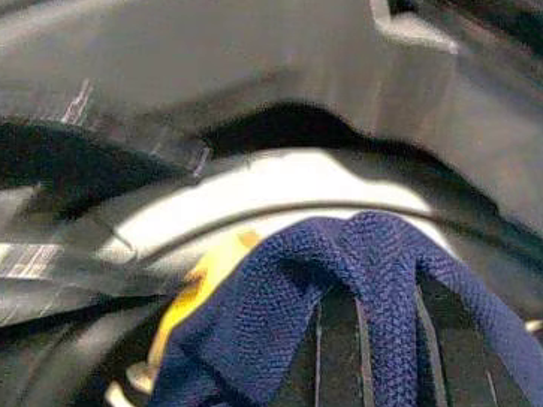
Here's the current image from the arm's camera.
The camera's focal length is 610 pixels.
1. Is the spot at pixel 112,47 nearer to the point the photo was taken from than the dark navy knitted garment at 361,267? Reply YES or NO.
NO
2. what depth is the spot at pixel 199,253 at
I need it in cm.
I'd estimate 34.8 cm.
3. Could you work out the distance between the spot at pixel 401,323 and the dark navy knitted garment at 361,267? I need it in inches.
Estimated: 0.5 in.
